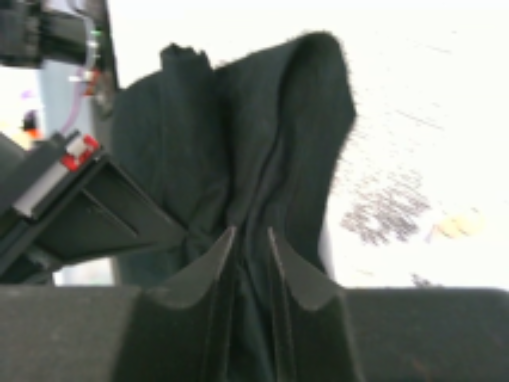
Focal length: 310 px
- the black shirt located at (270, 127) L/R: Right
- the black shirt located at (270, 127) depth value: 19cm
